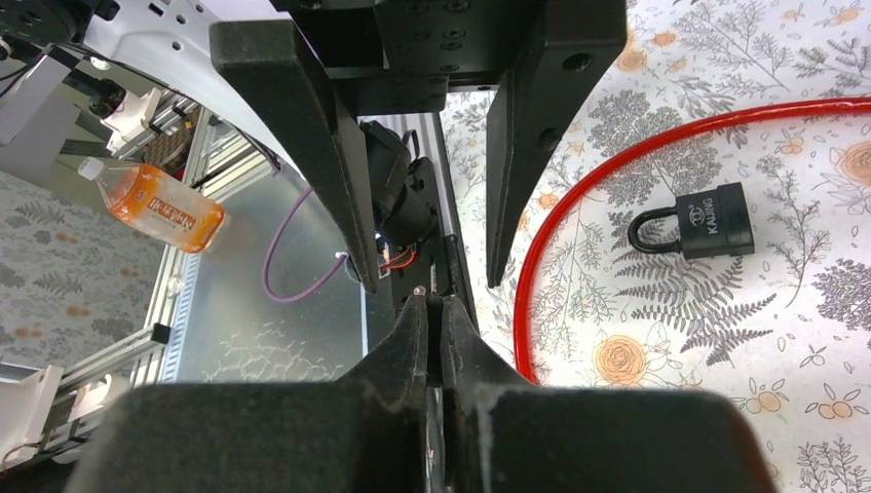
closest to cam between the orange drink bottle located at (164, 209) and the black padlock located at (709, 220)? black padlock
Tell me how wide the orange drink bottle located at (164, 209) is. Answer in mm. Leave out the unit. 95
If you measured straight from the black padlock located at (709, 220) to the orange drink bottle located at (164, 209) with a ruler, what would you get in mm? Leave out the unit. 717
